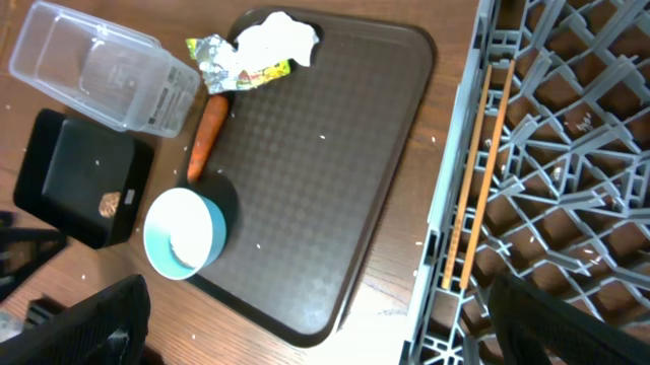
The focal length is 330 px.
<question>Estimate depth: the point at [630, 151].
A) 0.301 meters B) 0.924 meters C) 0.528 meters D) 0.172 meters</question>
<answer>A) 0.301 meters</answer>
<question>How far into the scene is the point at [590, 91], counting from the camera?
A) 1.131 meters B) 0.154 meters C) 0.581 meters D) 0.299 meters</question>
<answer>D) 0.299 meters</answer>
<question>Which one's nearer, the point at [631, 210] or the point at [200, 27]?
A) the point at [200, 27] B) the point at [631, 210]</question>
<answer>B) the point at [631, 210]</answer>
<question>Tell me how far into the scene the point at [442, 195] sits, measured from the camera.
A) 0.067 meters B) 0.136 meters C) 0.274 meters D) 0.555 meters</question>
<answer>C) 0.274 meters</answer>
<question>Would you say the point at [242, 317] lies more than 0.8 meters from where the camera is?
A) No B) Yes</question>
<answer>A) No</answer>
